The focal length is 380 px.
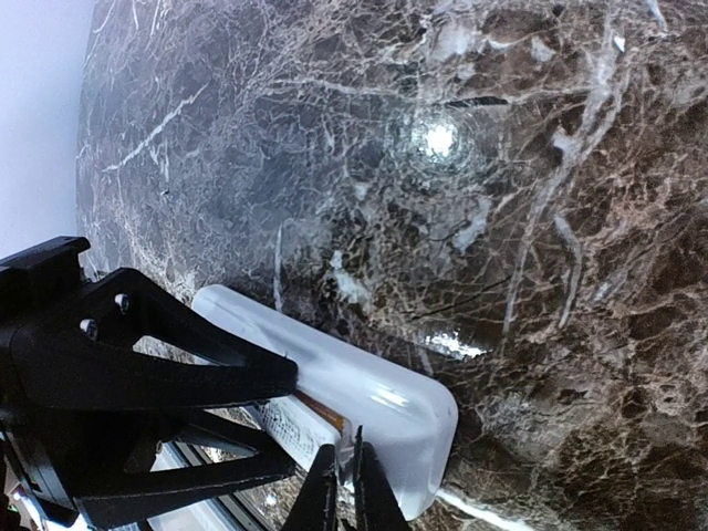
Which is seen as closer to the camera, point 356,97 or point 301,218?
point 356,97

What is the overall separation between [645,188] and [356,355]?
91 mm

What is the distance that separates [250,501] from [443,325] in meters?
0.19

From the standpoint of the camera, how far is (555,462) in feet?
0.26

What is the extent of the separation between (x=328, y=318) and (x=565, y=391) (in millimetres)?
80

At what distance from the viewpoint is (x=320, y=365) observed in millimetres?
115

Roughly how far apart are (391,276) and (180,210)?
15.0 centimetres

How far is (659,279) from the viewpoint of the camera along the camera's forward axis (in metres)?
0.06

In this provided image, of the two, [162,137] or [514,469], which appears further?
[162,137]

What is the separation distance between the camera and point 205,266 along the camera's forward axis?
7.51 inches

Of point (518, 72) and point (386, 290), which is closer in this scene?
point (518, 72)

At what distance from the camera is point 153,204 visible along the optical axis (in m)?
0.24

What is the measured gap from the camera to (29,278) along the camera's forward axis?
8.8 centimetres

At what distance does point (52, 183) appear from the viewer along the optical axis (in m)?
0.53

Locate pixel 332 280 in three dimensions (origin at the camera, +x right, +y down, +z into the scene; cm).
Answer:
(-0.4, 0.5, 12.7)

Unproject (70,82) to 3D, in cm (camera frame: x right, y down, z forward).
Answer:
(-47.9, -32.2, 49.0)

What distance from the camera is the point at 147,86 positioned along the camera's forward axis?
23.8 centimetres

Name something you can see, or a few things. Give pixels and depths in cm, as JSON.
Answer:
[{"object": "marble counter", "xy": [509, 166], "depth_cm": 8.2}]
